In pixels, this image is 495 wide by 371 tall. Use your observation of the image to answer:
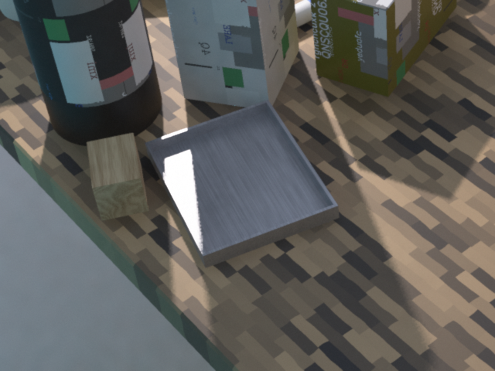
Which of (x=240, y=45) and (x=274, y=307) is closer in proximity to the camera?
(x=274, y=307)

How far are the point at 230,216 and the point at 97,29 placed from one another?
0.517 feet

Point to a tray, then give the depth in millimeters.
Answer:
(240,182), 812 millimeters

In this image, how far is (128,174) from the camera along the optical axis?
2.583 ft

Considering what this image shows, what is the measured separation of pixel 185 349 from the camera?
5.197ft

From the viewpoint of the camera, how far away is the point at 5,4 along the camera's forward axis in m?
0.971

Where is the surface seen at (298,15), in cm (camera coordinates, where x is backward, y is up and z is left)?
(-92.4, 13.8, -4.1)

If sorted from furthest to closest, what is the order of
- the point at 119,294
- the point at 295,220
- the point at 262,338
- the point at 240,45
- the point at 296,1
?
the point at 119,294 > the point at 296,1 > the point at 240,45 > the point at 295,220 > the point at 262,338

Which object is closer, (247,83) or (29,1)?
(29,1)

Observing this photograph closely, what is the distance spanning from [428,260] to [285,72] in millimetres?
216

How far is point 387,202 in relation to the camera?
0.788 metres

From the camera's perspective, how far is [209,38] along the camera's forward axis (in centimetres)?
83.3

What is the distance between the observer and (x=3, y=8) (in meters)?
0.980

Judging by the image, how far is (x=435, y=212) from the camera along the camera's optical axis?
77.6 centimetres

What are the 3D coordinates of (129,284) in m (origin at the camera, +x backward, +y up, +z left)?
(-1.679, -0.145, 0.173)

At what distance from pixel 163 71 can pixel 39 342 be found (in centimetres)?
80.7

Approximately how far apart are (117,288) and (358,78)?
886 mm

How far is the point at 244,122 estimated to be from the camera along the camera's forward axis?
33.72 inches
